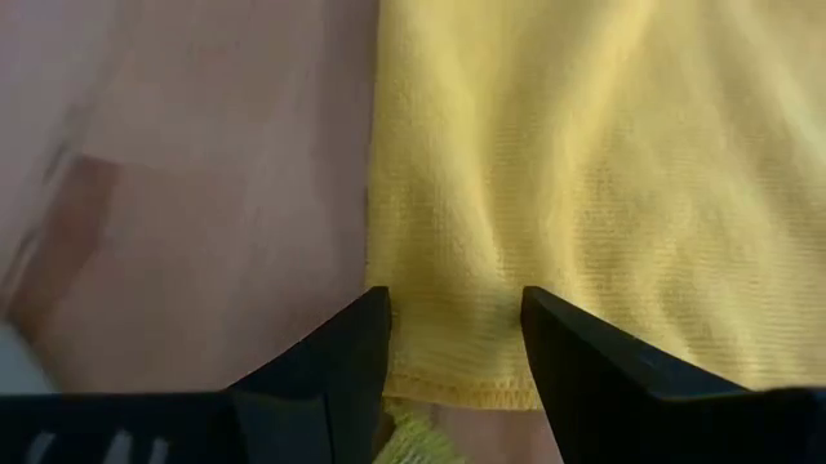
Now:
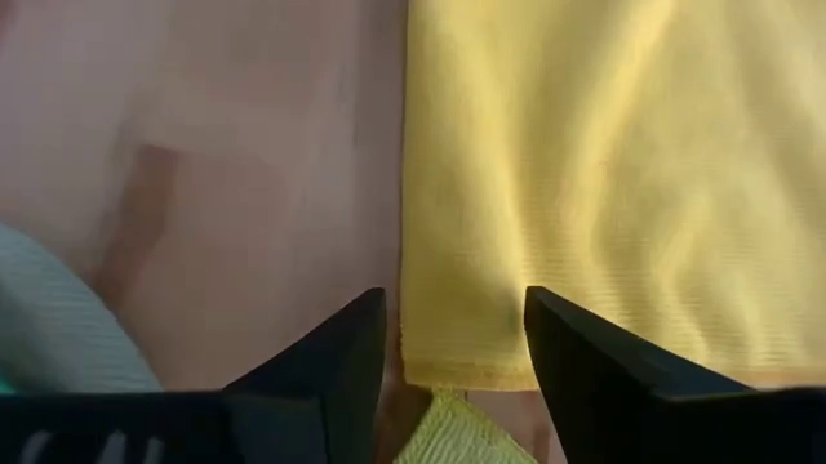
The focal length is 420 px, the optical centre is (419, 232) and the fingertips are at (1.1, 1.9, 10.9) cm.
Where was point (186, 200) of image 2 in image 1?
[124, 217]
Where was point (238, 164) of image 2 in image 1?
[185, 177]
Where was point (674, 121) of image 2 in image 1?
[654, 127]
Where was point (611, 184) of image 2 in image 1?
[589, 191]
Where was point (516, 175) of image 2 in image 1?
[489, 182]
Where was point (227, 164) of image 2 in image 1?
[174, 177]
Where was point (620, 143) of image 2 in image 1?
[598, 148]
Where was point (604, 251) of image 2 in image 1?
[584, 262]
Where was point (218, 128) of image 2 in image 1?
[166, 138]
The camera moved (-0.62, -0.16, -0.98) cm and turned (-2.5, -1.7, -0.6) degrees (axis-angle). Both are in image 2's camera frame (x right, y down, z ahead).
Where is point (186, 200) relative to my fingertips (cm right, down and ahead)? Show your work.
In image 1: (124, 217)
Lens distortion: small
Corrected for the turn = (124, 217) rotated by (2.5, 1.7, 0.6) degrees = (142, 196)
Disparity in x = 142 - 186 = -44 px
Pixels from centre = 142 - 419 = -277 px
Depth = (focal length * move right - pixels from centre * move ahead) / disparity = (420 * (-0.62) - (-277) * (-0.98)) / (-44) = (-260.4 - 271.46) / (-44) = -531.86 / (-44) = 12.1 cm
Right of the camera = (x - centre x) * depth / focal length = (186 - 419) * 12.1 / 420 = -6.7 cm
Down from the camera = (y - centre y) * depth / focal length = (200 - 232) * 12.1 / 420 = -0.9 cm
From the fingertips = (right, down, depth) - fingertips = (-6.7, -0.9, 12.1) - (1.1, 1.9, 10.9) = (-7.8, -2.8, 1.2) cm
Would the fingertips close on that exact spot? no
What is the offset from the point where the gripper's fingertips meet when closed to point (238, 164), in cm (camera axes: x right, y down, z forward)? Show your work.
In image 1: (185, 177)
Lens distortion: small
Corrected for the turn = (185, 177) rotated by (2.5, 1.7, 0.6) degrees = (200, 157)
Disparity in x = 200 - 238 = -38 px
Pixels from centre = 200 - 419 = -219 px
Depth = (focal length * move right - pixels from centre * move ahead) / disparity = (420 * (-0.62) - (-219) * (-0.98)) / (-38) = (-260.4 - 214.62) / (-38) = -475.02 / (-38) = 12.5 cm
Right of the camera = (x - centre x) * depth / focal length = (238 - 419) * 12.5 / 420 = -5.4 cm
Down from the camera = (y - centre y) * depth / focal length = (164 - 232) * 12.5 / 420 = -2.0 cm
From the fingertips = (right, down, depth) - fingertips = (-5.4, -2.0, 12.5) - (1.1, 1.9, 10.9) = (-6.5, -3.9, 1.6) cm
Would the fingertips close on that exact spot? no
